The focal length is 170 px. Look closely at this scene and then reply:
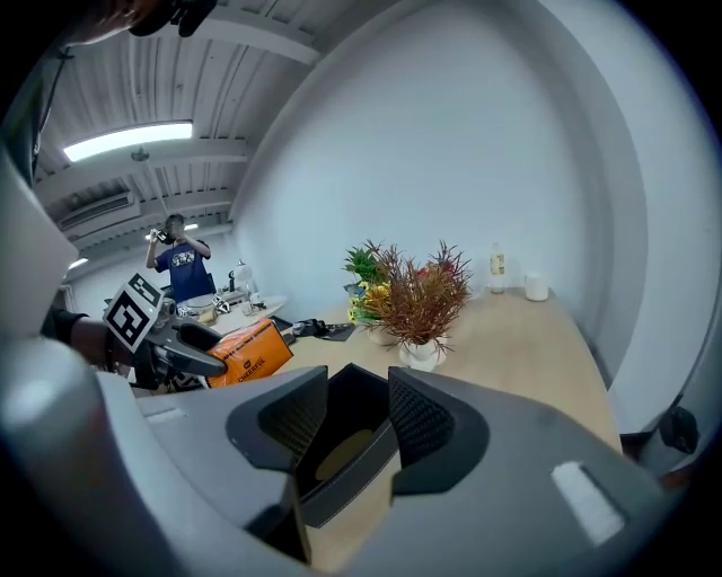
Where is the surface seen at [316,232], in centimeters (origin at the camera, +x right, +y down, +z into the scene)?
(-40.0, -47.9, 144.0)

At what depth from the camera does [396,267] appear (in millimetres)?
314

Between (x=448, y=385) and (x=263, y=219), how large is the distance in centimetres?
261.7

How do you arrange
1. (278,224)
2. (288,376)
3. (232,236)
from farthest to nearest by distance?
(232,236) > (278,224) > (288,376)

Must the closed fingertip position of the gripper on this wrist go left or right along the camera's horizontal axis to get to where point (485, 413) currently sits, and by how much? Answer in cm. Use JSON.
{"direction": "right", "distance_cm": 5.3}

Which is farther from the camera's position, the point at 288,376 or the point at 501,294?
the point at 501,294

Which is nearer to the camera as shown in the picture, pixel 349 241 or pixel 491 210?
pixel 491 210

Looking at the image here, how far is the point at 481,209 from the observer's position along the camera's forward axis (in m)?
0.65

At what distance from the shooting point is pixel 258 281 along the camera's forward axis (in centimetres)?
291.4

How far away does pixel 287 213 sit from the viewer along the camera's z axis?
1.66 meters

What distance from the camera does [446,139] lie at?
620 millimetres

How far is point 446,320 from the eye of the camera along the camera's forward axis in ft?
1.01

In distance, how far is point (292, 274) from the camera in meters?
1.95

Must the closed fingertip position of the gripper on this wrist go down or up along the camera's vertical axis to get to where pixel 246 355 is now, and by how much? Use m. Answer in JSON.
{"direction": "down", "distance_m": 0.057}

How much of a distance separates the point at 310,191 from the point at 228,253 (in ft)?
11.51

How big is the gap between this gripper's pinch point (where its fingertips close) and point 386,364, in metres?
0.34

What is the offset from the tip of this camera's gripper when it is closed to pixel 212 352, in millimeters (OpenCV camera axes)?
(-240, 56, 113)

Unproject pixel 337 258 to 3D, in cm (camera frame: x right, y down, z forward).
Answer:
(-19.4, -23.0, 136.8)

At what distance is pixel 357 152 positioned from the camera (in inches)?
37.12

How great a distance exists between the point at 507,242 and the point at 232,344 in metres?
0.99

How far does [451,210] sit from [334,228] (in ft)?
2.81

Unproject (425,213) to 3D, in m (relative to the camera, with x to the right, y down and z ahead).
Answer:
(0.337, -0.386, 0.825)

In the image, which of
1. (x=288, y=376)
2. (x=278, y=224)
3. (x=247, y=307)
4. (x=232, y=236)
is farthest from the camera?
(x=232, y=236)

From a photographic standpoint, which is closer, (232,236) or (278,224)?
(278,224)

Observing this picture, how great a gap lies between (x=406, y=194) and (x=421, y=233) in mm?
234

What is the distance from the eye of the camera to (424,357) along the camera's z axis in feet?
1.07

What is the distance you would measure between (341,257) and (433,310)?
112.1cm
